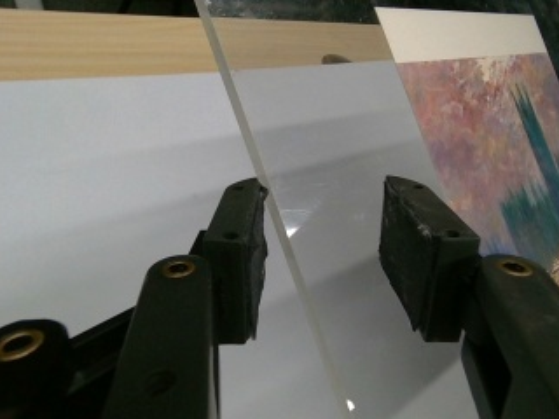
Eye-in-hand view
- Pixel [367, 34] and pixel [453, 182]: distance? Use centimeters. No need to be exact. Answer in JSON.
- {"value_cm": 6}
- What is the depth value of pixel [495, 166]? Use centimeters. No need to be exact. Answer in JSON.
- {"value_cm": 15}
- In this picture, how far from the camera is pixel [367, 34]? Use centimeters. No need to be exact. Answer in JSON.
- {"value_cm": 13}
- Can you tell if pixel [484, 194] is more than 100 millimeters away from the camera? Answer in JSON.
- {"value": true}
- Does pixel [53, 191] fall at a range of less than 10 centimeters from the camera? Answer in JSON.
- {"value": false}
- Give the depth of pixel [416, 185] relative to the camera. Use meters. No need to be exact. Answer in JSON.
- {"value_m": 0.10}
